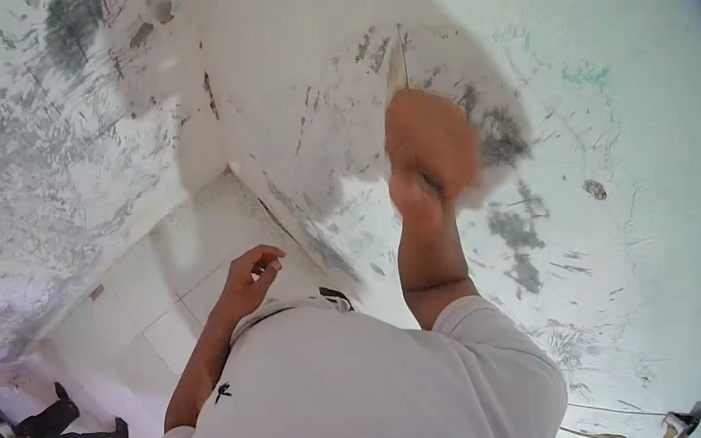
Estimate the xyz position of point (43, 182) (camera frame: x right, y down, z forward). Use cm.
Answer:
(-82.3, -11.6, 48.2)

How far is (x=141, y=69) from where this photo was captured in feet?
1.822

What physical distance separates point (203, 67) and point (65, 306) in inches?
54.69

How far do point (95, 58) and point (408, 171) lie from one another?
0.709m

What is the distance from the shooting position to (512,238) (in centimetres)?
40.9

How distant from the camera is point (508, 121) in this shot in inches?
11.61

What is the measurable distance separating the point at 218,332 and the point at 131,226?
1.032 metres

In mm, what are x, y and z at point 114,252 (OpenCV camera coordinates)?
(-1098, 151, 1071)

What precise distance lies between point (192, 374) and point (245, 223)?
1.176 meters

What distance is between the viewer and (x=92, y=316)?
42.48 inches

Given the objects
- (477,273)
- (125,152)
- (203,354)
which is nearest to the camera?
(203,354)

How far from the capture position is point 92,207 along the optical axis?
753 millimetres

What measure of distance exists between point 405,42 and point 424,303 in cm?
35.4

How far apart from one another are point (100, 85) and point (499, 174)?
33.03 inches

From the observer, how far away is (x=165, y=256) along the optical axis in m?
1.287

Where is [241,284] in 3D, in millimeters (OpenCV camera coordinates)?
(-166, 100, 430)

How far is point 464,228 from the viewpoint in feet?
1.578

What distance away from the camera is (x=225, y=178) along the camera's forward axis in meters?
1.474

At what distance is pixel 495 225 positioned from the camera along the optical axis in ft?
1.368

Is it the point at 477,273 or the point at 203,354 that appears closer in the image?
the point at 203,354

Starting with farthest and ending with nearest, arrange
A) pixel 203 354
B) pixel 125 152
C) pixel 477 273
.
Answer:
pixel 125 152, pixel 477 273, pixel 203 354
